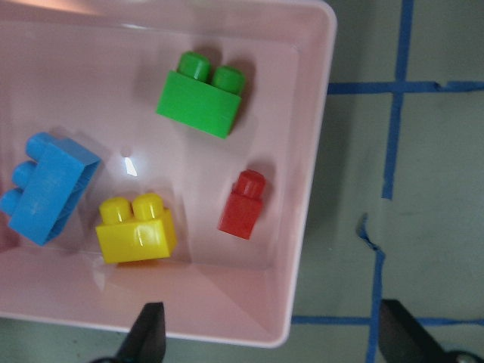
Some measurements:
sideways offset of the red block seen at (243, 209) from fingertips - 0.5 in left
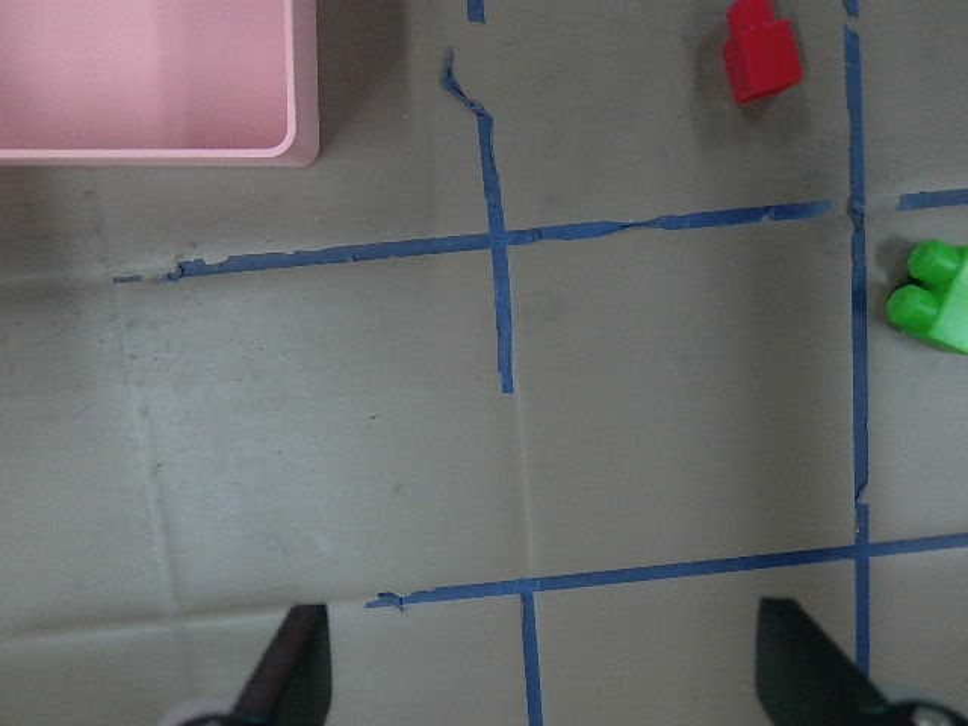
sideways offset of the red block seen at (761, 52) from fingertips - 5.9 in right
